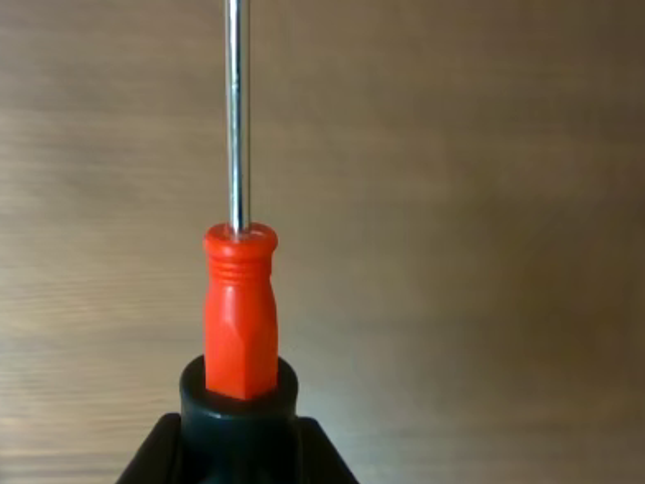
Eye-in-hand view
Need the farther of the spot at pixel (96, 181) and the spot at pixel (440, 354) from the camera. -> The spot at pixel (440, 354) lies farther out.
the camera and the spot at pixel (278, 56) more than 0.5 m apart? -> No.
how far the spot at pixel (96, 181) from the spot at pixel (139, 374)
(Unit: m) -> Straight line: 0.08 m.
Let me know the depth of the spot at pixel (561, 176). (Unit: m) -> Close to 0.23 m.
